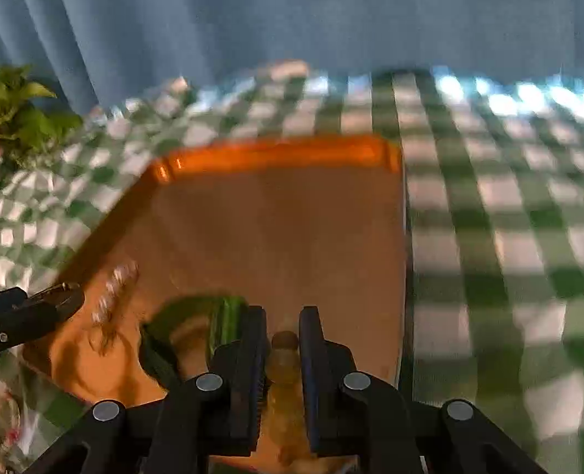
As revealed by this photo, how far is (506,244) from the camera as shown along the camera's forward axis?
0.19 metres

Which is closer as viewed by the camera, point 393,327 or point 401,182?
point 393,327

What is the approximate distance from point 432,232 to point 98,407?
0.21 metres

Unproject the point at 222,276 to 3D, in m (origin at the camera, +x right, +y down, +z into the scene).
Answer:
(-0.047, 0.027, 0.225)

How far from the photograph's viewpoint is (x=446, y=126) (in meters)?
0.30

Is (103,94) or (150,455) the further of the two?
(103,94)

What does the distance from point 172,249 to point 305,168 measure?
0.13m

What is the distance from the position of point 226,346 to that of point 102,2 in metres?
0.59

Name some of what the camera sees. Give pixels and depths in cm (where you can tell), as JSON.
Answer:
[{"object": "dark green bangle", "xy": [196, 329]}, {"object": "tray", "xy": [273, 156], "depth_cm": 30.8}]

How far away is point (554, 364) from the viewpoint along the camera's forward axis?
0.12 meters

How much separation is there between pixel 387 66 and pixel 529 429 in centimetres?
39.6

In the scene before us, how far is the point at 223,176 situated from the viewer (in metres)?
0.31

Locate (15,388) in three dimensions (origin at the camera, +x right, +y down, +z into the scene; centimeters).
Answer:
(-20.5, 11.5, 16.9)

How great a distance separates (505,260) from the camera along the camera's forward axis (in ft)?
0.60

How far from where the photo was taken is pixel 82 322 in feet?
0.68

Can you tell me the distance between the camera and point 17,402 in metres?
0.16

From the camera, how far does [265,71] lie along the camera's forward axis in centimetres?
48.3
